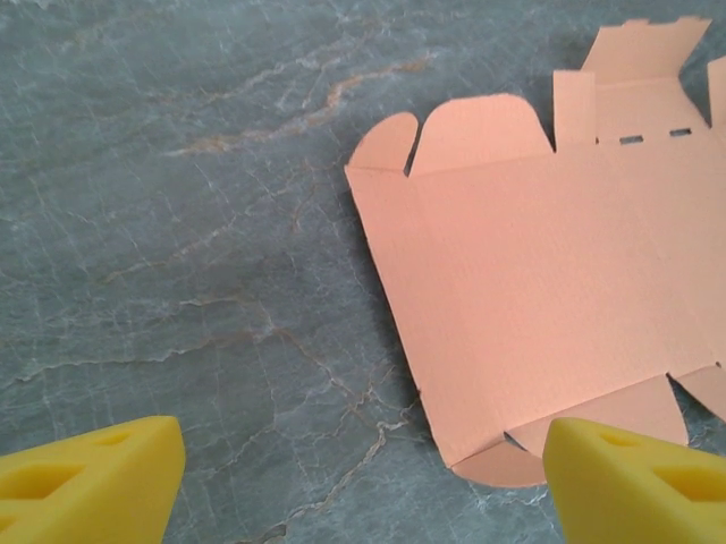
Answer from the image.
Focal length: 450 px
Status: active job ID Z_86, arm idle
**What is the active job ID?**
Z_86

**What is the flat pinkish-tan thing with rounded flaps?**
An unfolded cardboard box

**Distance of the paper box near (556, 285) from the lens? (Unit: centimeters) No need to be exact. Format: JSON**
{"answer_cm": 24}

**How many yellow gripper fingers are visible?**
Two

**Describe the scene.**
A flattened piece of cardboard with flaps and tabs lies on a dark grey-green surface with pale and brown veins. It runs off the right edge of the photo. Parts of a gripper show in the bottom corners.

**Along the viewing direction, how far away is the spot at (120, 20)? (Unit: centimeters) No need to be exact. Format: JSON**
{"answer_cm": 25}

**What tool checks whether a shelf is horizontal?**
A spirit level

